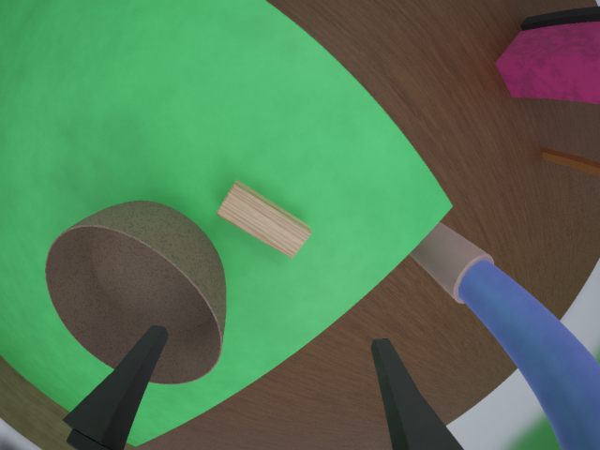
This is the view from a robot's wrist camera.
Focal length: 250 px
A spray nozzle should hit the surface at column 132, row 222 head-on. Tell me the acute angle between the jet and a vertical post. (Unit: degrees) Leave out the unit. 89
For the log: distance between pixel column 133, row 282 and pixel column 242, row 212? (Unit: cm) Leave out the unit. 17.8
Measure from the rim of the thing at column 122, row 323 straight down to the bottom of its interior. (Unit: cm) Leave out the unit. 8.6
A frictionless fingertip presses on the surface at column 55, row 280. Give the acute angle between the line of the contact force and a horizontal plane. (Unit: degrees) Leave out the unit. 1
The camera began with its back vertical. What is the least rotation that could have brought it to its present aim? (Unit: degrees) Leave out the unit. 67
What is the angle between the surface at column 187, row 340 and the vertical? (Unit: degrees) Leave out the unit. 8
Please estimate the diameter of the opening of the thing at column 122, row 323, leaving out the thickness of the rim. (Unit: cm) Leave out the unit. 19.4
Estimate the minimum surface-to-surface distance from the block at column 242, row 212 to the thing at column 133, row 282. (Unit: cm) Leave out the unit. 2.8
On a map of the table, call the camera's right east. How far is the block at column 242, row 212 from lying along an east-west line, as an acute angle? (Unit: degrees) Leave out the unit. 36
